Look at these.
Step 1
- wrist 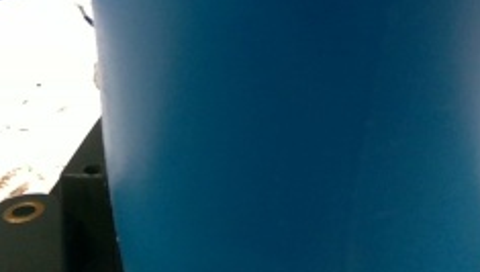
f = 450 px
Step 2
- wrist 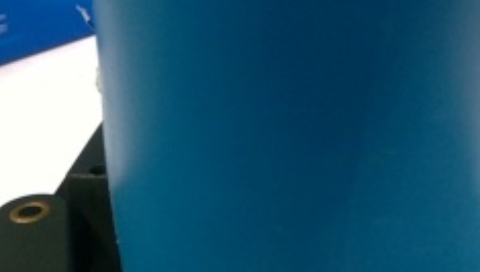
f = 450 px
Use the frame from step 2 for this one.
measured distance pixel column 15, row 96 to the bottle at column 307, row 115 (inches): 12.5
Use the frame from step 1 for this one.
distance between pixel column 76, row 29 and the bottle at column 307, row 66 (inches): 11.5
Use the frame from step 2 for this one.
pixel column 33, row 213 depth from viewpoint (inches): 3.0
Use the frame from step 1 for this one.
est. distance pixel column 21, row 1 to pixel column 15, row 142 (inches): 7.9
